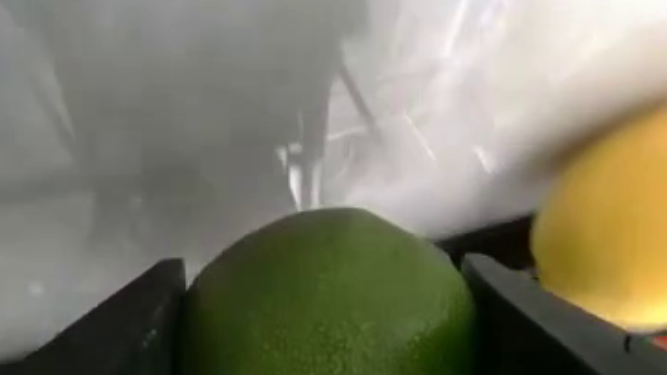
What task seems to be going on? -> Picking up or moving produce
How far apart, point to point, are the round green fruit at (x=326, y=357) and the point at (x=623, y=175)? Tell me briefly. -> Roughly 112 mm in a straight line.
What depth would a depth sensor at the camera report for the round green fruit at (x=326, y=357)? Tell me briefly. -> Maybe 83 mm.
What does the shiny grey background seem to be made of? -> Metal or shiny plastic
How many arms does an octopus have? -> Eight
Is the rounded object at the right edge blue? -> No, the rounded object at the right edge is yellow.
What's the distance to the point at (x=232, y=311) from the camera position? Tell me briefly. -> The depth is 86 mm.
